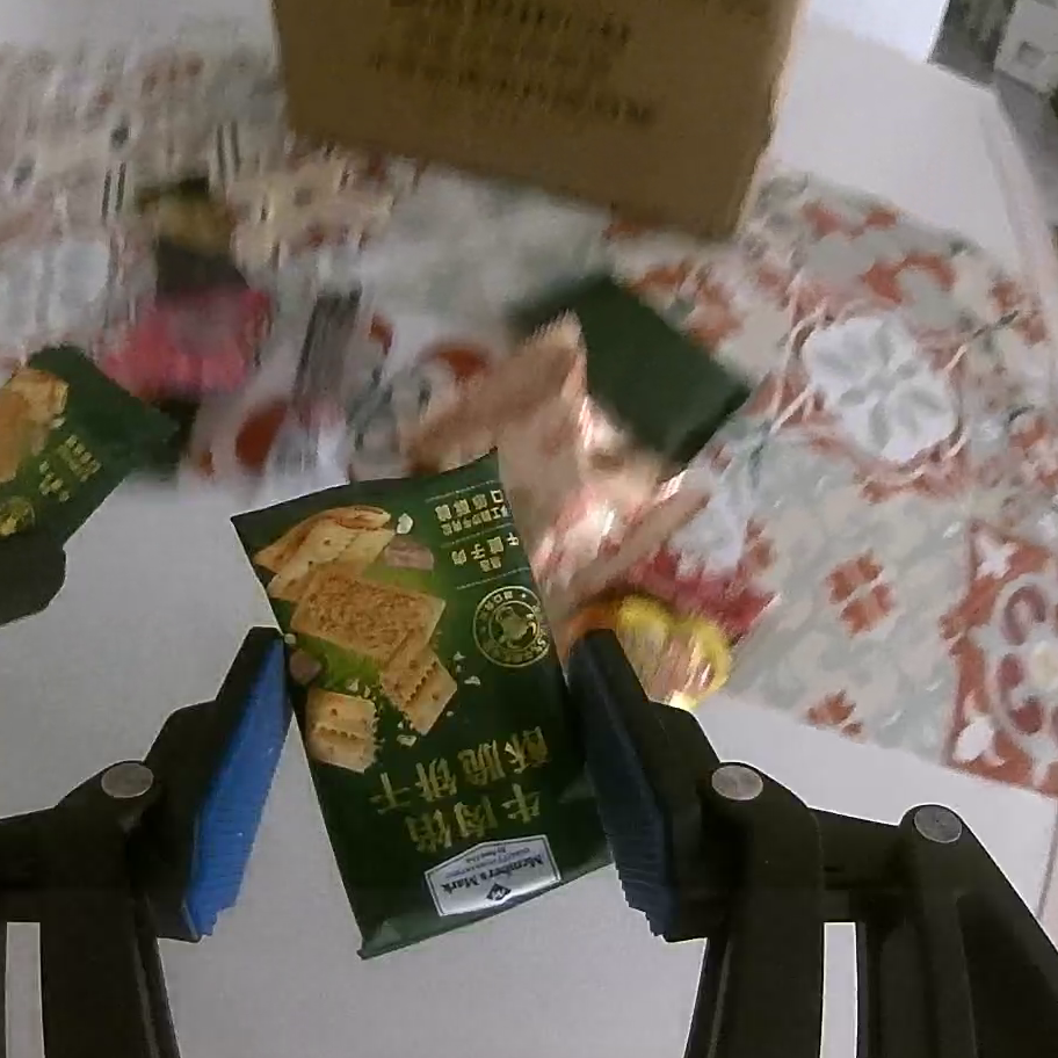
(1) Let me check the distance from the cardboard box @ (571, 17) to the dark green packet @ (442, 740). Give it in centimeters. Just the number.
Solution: 25.3
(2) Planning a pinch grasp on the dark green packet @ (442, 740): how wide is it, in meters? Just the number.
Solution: 0.040
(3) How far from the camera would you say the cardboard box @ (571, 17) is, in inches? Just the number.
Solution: 9.2
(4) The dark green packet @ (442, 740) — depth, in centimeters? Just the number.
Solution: 10.0
